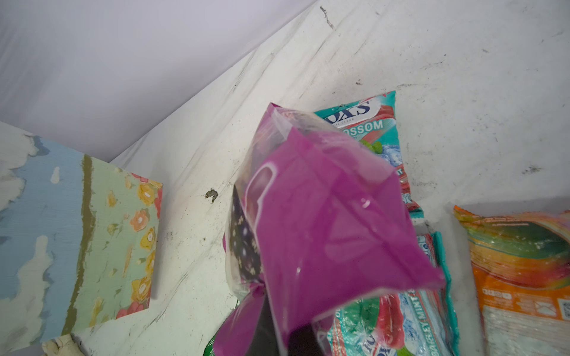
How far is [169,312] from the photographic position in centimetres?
33.5

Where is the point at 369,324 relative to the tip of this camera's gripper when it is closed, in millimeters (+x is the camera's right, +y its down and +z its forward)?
(77, 74, 81)

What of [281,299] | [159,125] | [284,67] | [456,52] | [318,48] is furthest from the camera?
[159,125]

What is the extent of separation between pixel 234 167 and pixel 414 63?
310 millimetres

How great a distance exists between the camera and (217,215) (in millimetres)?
350

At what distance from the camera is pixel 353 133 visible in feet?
0.783

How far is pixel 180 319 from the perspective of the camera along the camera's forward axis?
321mm

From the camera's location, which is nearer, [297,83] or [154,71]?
[297,83]

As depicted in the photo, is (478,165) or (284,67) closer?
(478,165)

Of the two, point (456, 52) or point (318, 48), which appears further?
point (318, 48)

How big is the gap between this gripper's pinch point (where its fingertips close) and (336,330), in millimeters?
134

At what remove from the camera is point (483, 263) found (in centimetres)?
16.5

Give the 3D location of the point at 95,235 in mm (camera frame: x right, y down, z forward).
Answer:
(-255, 79, 274)

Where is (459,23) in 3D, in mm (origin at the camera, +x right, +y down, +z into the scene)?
(228, -178, 254)

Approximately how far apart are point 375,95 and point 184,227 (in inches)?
15.20

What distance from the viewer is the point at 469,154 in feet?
0.688

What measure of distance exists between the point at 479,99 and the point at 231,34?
1.470 feet

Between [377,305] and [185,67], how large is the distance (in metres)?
0.555

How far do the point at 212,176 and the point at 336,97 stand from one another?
10.22 inches

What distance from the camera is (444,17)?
0.871ft

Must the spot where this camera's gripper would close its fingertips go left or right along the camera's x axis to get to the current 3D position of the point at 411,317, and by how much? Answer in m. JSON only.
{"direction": "right", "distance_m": 0.109}

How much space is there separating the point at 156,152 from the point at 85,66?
211 mm

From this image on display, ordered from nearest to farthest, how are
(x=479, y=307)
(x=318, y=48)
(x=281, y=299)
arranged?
(x=281, y=299) → (x=479, y=307) → (x=318, y=48)

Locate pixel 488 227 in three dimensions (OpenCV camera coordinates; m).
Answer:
(0.174, 0.042, 0.167)

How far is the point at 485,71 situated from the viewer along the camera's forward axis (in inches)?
8.86

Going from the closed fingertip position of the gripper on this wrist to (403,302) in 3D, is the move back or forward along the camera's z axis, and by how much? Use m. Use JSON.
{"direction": "forward", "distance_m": 0.077}

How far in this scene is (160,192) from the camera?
388 mm
